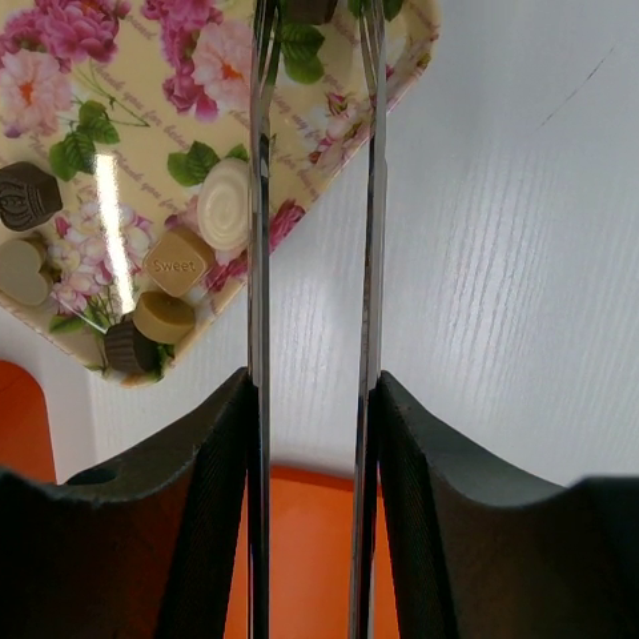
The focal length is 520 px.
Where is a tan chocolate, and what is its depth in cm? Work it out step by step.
Location: (165, 320)
Edges: (136, 307), (190, 331)
Apparent size = √((190 - 136)² + (331 - 307)²) = 59 px
True size ≈ 2.5 cm
Distance = focal length × true size / apparent size = 520 × 2.5 / 59 = 22.0 cm
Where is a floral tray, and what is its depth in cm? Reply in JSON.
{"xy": [136, 85], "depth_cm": 20.5}
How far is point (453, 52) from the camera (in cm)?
19.8
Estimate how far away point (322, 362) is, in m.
0.25
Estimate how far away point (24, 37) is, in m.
0.20
